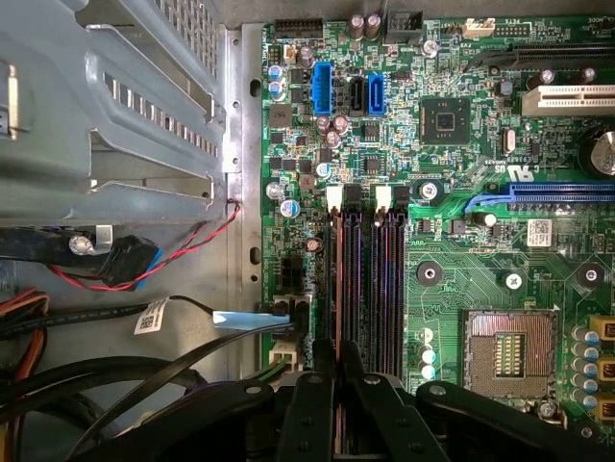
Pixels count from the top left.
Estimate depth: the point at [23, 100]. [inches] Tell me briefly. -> The point at [23, 100] lies at roughly 2.4 inches from the camera.
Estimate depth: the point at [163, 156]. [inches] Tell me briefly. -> The point at [163, 156] lies at roughly 4.7 inches from the camera.
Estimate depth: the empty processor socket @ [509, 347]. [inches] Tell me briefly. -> The empty processor socket @ [509, 347] lies at roughly 7.1 inches from the camera.
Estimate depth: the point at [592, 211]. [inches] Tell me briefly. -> The point at [592, 211] lies at roughly 7.0 inches from the camera.
